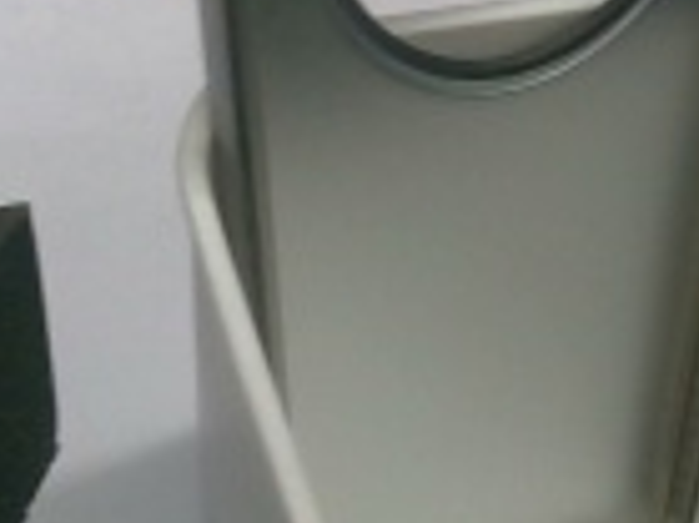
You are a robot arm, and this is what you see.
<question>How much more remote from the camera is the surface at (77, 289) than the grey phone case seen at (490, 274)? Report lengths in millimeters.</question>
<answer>67 mm</answer>
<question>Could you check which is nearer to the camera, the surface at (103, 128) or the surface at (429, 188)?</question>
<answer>the surface at (429, 188)</answer>
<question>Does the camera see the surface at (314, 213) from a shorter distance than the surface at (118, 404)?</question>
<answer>yes</answer>
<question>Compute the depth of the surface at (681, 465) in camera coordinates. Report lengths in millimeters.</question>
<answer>190 mm</answer>
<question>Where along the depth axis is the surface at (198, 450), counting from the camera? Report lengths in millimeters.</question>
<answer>204 mm</answer>
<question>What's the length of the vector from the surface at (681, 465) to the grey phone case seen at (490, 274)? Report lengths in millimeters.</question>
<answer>65 mm</answer>
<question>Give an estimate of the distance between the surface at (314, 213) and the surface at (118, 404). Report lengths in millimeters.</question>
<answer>91 mm</answer>
